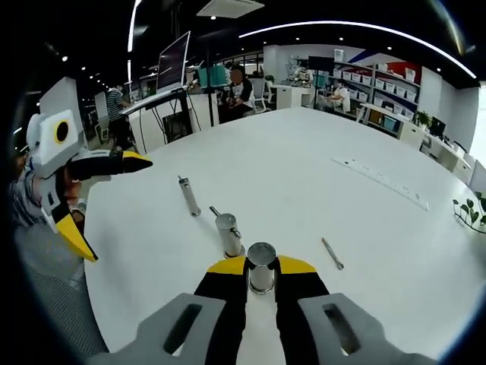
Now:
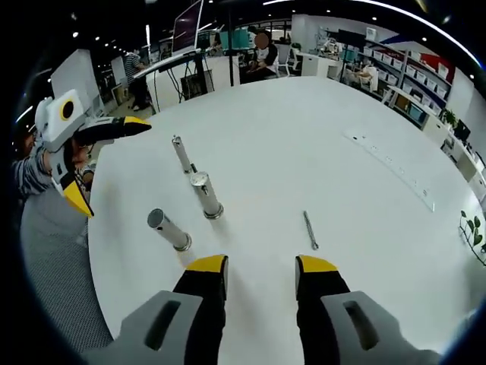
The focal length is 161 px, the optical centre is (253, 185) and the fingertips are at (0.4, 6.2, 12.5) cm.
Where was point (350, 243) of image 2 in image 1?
[368, 257]
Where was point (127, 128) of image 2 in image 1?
[127, 164]
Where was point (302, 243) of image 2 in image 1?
[327, 266]
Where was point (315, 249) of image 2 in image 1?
[341, 269]
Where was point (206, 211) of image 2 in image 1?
[228, 252]
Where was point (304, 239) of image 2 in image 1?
[328, 263]
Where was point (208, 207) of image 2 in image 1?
[231, 249]
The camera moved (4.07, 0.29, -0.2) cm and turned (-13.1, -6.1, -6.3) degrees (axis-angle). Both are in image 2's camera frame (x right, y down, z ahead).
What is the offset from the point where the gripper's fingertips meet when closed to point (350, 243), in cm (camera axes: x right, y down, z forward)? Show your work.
Match in image 1: (368, 257)
Lens distortion: too large to triangulate
Depth ≈ 16.6 cm
Right of the camera ≈ 12.2 cm
Down from the camera ≈ 7.3 cm
From the fingertips = (right, down, depth) - fingertips = (12.2, 7.3, 16.6) - (0.4, 6.2, 12.5) = (11.8, 1.1, 4.1) cm
Between the fingers? no
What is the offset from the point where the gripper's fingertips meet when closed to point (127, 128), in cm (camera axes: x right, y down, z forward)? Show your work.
Match in image 1: (127, 164)
Lens distortion: too large to triangulate
Depth ≈ 17.4 cm
Right of the camera ≈ -18.7 cm
Down from the camera ≈ -8.5 cm
From the fingertips = (right, down, depth) - fingertips = (-18.7, -8.5, 17.4) - (0.4, 6.2, 12.5) = (-19.1, -14.7, 4.9) cm
Between the fingers? no
